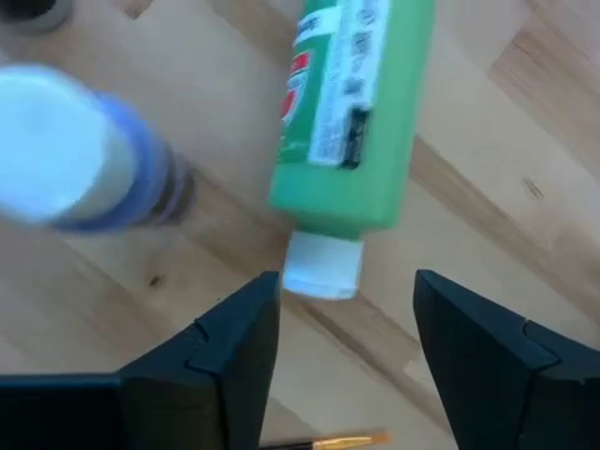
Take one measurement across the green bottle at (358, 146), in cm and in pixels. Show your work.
Real size: about 4.4 cm
Edges: (282, 133), (409, 155)
Size in the image = sqrt((409 - 282)^2 + (155 - 133)^2) = 129 px
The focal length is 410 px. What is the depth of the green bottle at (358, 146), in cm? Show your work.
Distance = focal length * real size / size in the image = 410 * 4.4 / 129 = 14.0 cm
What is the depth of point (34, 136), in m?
0.070
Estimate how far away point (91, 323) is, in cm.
16.6
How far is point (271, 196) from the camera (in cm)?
14.0
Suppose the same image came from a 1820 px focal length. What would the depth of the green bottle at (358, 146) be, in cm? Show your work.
Distance = focal length * real size / size in the image = 1820 * 4.4 / 129 = 62.1 cm
